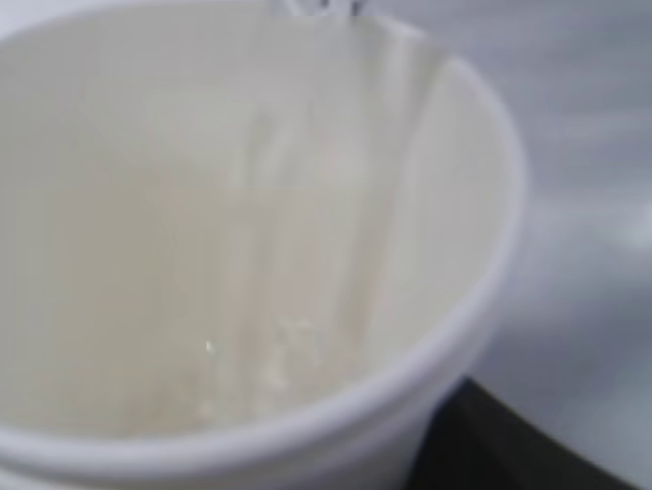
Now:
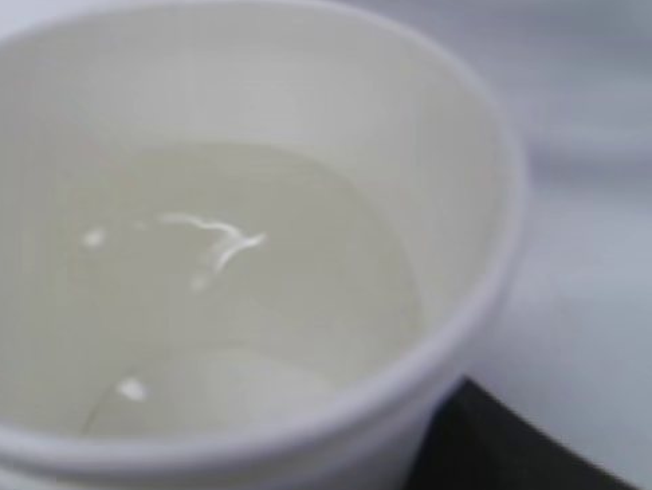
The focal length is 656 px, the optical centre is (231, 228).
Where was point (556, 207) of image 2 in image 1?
[633, 163]
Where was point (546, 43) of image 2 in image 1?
[611, 11]
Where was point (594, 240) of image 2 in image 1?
out of view
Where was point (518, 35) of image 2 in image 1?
[581, 6]
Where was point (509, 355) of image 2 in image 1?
[592, 306]
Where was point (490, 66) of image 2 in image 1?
[554, 37]
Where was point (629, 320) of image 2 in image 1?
out of view
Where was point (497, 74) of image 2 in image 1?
[561, 44]
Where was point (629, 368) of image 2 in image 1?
out of view
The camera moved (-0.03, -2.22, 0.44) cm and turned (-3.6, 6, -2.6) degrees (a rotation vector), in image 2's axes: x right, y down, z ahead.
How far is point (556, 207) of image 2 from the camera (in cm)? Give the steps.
Match in image 1: (633, 163)
Lens distortion: small
Corrected for the turn = (633, 163) rotated by (3.6, -6, 2.6) degrees = (550, 142)
Disparity in y = 142 - 207 = -65 px
Pixels from centre = 142 - 228 = -86 px
Depth = (focal length * move down - pixels from centre * move ahead) / disparity = (656 * (-2.22) - (-86) * 0.44) / (-65) = (-1456.32 - (-37.84)) / (-65) = -1418.48 / (-65) = 21.8 cm
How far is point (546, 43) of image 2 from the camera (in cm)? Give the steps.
Match in image 1: (611, 11)
Lens distortion: small
Corrected for the turn = (611, 11) rotated by (3.6, -6, 2.6) degrees = (541, -7)
Disparity in y = -7 - 43 = -50 px
Pixels from centre = -7 - 228 = -235 px
Depth = (focal length * move down - pixels from centre * move ahead) / disparity = (656 * (-2.22) - (-235) * 0.44) / (-50) = (-1456.32 - (-103.4)) / (-50) = -1352.92 / (-50) = 27.1 cm
